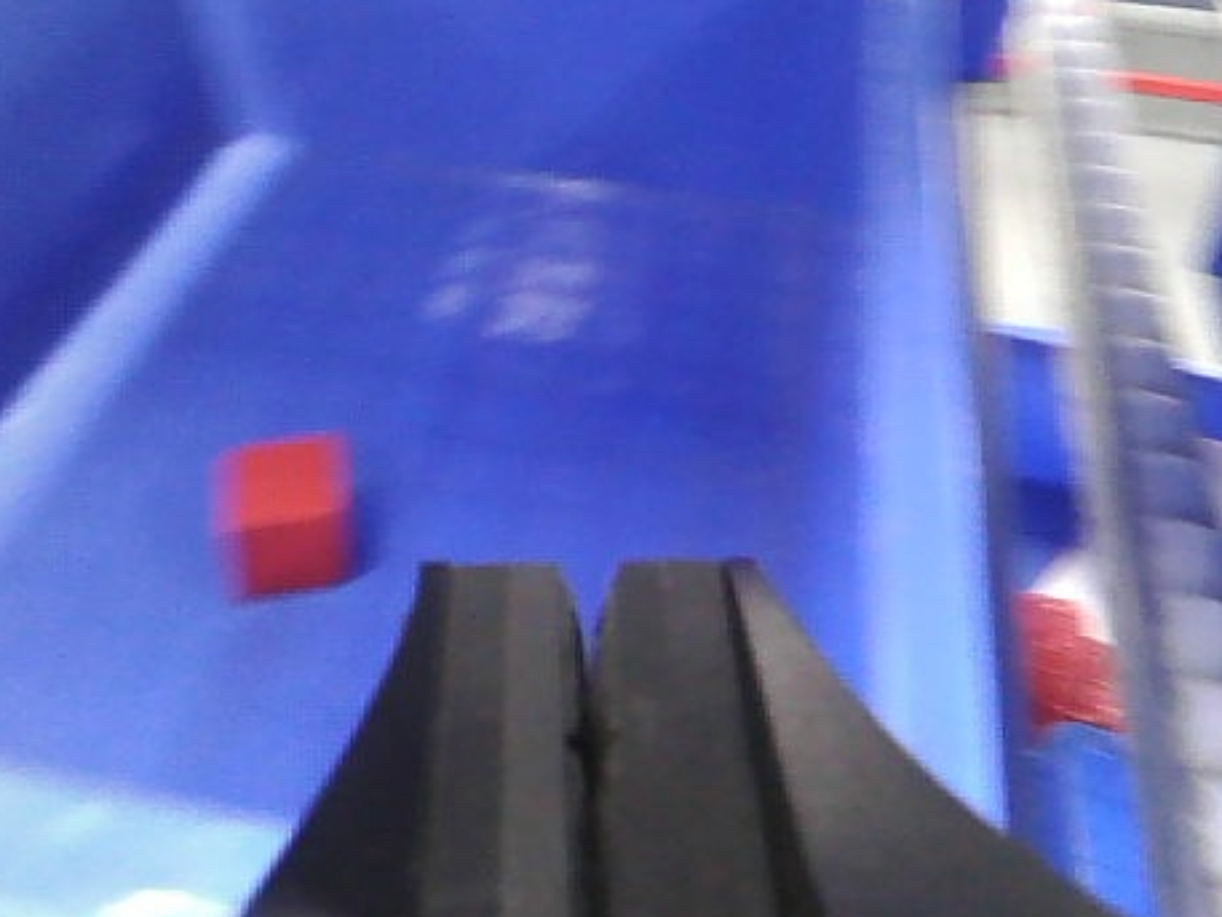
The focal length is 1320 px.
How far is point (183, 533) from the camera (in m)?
0.452
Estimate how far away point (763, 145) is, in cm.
60.4
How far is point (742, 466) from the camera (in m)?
0.486
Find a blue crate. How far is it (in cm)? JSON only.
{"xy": [49, 231], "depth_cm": 53.3}
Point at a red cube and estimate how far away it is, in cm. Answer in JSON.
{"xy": [284, 511], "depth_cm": 41.1}
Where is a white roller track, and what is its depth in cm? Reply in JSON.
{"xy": [1116, 311], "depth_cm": 59.3}
